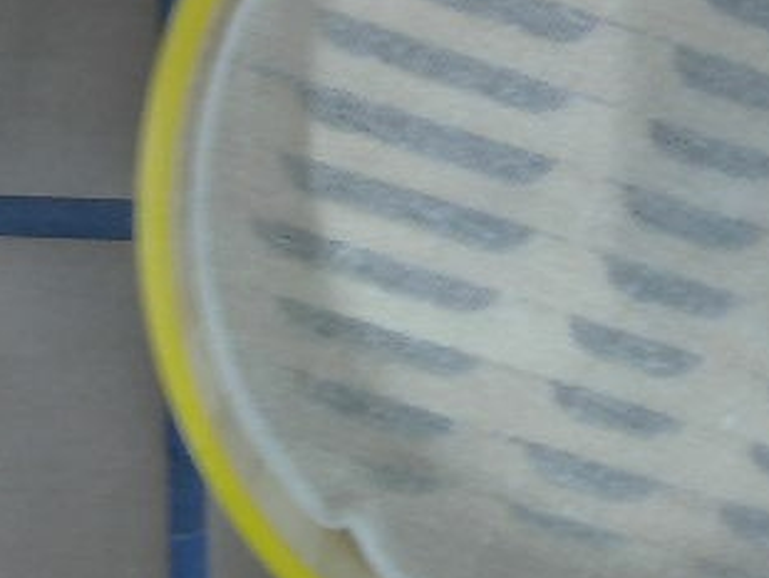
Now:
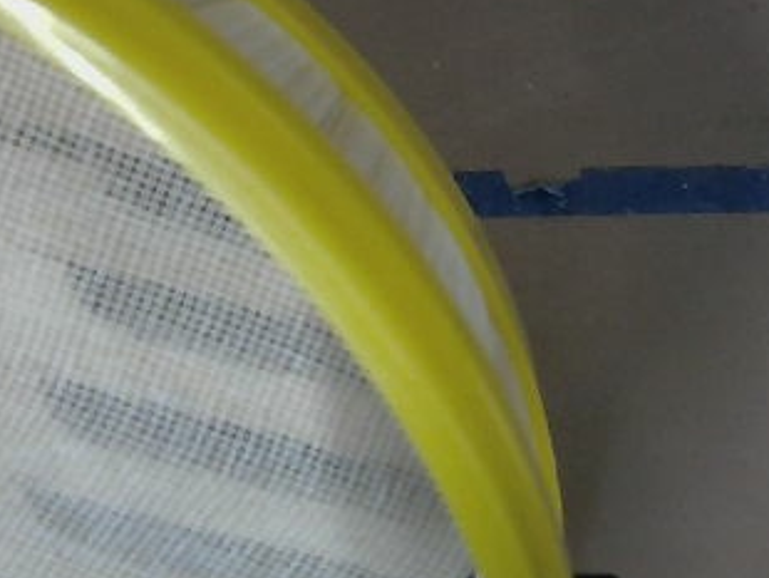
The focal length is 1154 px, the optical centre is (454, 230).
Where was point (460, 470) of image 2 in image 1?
out of view
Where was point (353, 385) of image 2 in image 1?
out of view
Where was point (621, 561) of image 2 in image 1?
out of view
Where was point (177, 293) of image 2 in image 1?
out of view
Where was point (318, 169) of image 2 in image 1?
out of view
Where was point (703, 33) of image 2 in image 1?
out of view
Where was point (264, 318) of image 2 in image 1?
out of view
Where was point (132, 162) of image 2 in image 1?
out of view
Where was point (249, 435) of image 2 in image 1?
out of view
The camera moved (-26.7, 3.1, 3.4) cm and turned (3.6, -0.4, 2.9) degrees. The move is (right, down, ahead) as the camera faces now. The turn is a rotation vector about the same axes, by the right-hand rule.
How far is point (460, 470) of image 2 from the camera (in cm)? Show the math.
Same point in image 1: out of view, so can't triangulate
Depth by eye ≈ 11.4 cm
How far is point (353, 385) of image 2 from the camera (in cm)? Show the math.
Same point in image 1: out of view, so can't triangulate
Depth by eye ≈ 14.5 cm
